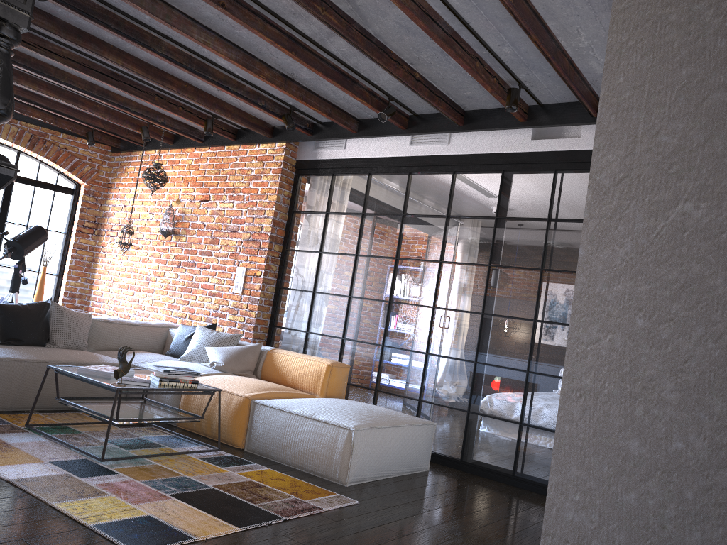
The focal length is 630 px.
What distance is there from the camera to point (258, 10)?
3.80 metres

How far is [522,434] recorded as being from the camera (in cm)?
450

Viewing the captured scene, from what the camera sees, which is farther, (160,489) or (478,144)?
(478,144)

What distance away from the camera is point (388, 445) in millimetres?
4038

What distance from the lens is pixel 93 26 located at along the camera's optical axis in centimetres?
442

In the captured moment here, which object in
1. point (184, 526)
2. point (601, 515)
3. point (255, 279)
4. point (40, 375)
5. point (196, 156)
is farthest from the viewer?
point (196, 156)

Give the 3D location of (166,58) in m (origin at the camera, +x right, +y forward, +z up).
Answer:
(-1.41, 4.49, 1.56)

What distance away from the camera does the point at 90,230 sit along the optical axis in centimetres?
767

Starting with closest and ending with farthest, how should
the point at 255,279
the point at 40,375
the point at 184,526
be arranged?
the point at 184,526
the point at 40,375
the point at 255,279

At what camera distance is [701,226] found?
0.58 metres

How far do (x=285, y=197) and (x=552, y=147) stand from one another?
2607mm

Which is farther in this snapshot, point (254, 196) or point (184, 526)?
point (254, 196)

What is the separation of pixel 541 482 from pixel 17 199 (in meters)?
43.4

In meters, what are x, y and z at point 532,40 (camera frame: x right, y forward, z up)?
(0.91, 3.38, 1.27)

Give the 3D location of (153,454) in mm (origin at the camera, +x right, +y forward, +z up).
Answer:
(-1209, 3630, -1026)

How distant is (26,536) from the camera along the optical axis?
2.31 m

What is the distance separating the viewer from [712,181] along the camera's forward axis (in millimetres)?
583

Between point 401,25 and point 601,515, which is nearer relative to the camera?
point 601,515

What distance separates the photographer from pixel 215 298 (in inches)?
248

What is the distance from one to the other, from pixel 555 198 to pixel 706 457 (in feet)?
14.1

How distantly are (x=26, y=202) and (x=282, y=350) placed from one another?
41.4 meters

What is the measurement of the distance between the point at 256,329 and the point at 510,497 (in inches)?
112

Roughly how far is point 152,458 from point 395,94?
3069 mm
